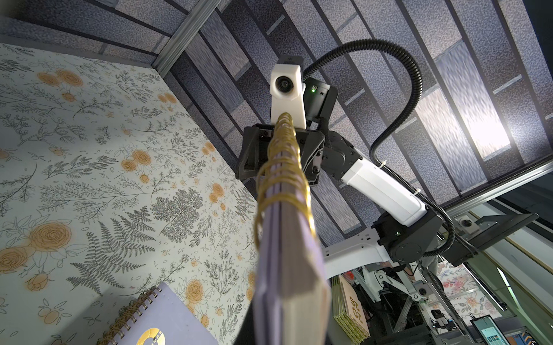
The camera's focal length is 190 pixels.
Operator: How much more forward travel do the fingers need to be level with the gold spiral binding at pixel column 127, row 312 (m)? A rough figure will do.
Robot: About 0.10 m along the axis.
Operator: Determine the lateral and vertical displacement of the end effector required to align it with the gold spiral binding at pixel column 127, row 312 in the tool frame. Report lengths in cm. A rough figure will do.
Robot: The gripper should go 22 cm left and 20 cm down.
